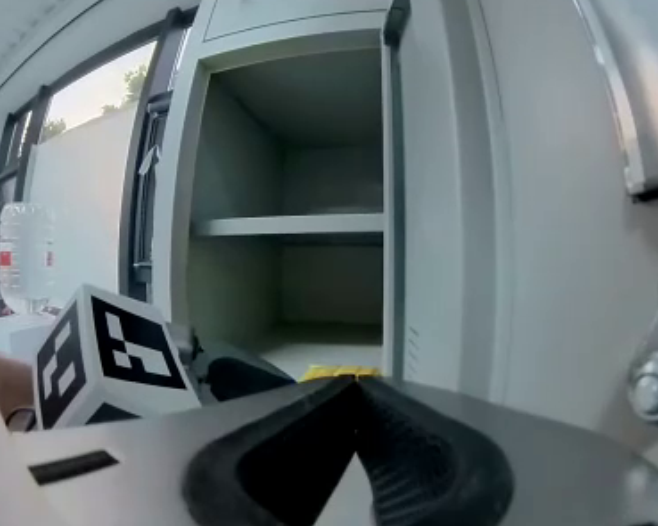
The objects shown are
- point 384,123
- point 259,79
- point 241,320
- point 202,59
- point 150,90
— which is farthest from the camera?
point 150,90

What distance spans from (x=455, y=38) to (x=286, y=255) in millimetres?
618

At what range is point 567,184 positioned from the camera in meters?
0.060

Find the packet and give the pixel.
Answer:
(337, 371)

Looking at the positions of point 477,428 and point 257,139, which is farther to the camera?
point 257,139

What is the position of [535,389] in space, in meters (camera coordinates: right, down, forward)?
(0.071, 0.047, 0.075)

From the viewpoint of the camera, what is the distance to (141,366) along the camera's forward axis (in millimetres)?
123

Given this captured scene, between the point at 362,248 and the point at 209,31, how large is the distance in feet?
1.728

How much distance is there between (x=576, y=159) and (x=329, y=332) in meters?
0.557

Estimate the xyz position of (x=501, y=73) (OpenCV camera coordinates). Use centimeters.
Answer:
(7.4, -8.2, 8.6)

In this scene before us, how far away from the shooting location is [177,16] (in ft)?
3.742

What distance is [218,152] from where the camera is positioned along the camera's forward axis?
373 mm

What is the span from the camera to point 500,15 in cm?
7.6

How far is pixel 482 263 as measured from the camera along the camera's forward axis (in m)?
0.100

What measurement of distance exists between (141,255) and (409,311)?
135.0 centimetres

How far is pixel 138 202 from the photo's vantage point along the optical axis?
1.153 metres

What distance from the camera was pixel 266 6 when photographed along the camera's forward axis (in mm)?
263

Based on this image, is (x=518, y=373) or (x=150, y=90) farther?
(x=150, y=90)
